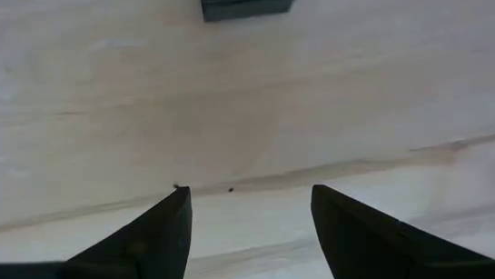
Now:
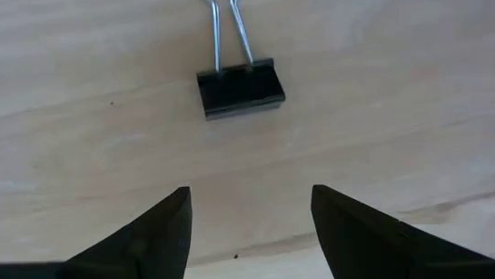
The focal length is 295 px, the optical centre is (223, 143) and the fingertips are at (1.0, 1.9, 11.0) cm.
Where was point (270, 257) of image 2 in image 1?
[265, 193]
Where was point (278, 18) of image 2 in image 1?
out of view
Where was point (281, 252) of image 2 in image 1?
[276, 188]
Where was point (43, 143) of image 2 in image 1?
[14, 40]
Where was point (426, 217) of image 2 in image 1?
[432, 157]
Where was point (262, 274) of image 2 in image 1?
[256, 212]
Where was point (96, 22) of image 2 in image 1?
out of view
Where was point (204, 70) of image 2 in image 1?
out of view
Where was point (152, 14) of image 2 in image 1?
out of view
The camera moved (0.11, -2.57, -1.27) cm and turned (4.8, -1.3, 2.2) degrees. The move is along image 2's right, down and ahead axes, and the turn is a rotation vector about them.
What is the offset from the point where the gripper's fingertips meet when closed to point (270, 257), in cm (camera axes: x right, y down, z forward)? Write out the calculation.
Match in image 1: (265, 193)
Lens distortion: small
With the camera's turn undone = (265, 193) rotated by (-4.8, 1.3, -2.2) degrees = (275, 217)
Disparity in y = 217 - 257 = -40 px
Pixels from centre = 217 - 143 = 74 px
Depth = (focal length * move down - pixels from centre * move ahead) / disparity = (295 * (-2.57) - 74 * (-1.27)) / (-40) = (-758.15 - (-93.98)) / (-40) = -664.17 / (-40) = 16.6 cm
Right of the camera = (x - centre x) * depth / focal length = (270 - 223) * 16.6 / 295 = 2.6 cm
Down from the camera = (y - centre y) * depth / focal length = (257 - 143) * 16.6 / 295 = 6.4 cm
Offset = (right, down, depth) - fingertips = (2.6, 6.4, 16.6) - (1.0, 1.9, 11.0) = (1.6, 4.5, 5.6) cm
Is that point where the fingertips would close? no
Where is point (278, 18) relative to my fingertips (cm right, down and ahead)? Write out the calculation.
Match in image 1: out of view, so can't triangulate
Depth: about 11.7 cm
Right of the camera = (x - centre x) * depth / focal length = (278 - 223) * 11.7 / 295 = 2.2 cm
Down from the camera = (y - centre y) * depth / focal length = (18 - 143) * 11.7 / 295 = -5.0 cm
Offset = (right, down, depth) - fingertips = (2.2, -5.0, 11.7) - (1.0, 1.9, 11.0) = (1.2, -6.9, 0.7) cm
Is that point where the fingertips would close? no
